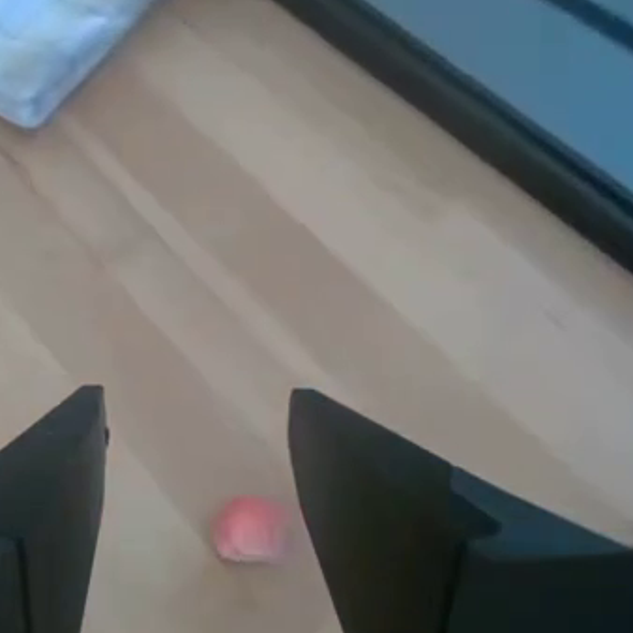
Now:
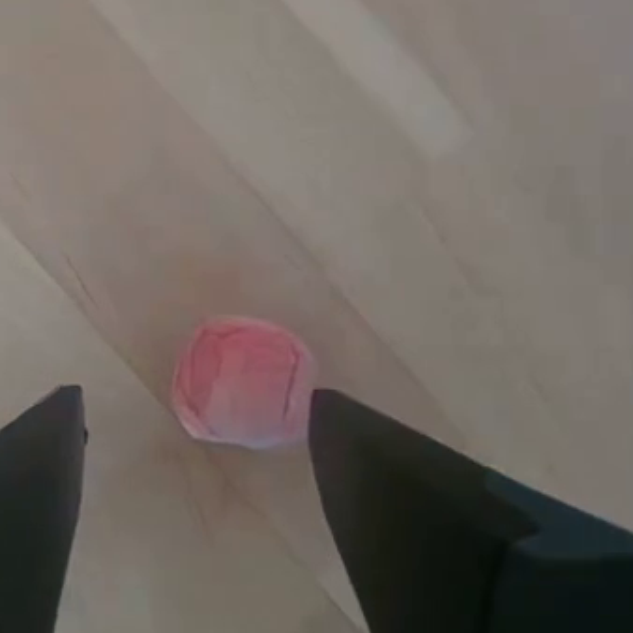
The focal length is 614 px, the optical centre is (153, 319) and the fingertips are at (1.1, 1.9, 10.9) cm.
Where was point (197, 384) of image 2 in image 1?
[228, 526]
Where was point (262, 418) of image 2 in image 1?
[262, 540]
